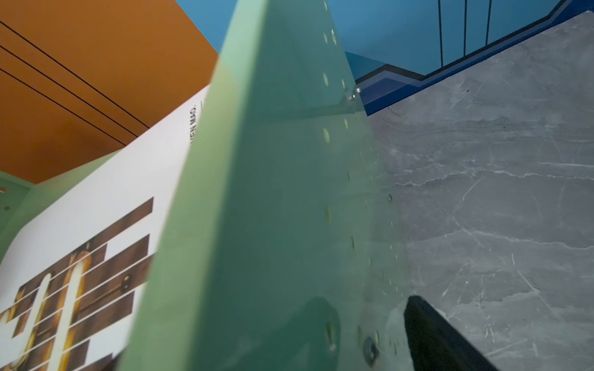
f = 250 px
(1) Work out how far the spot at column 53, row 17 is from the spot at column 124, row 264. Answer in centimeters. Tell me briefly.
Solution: About 35.1 cm apart.
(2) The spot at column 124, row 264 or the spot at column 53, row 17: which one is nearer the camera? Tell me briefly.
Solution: Closer: the spot at column 124, row 264
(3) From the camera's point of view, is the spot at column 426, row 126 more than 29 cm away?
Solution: yep
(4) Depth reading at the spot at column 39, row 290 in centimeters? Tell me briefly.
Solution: 21.0 cm, roughly.
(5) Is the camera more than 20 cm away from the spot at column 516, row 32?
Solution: yep
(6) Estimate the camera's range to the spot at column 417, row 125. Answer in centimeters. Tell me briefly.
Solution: About 42.9 cm from the camera.
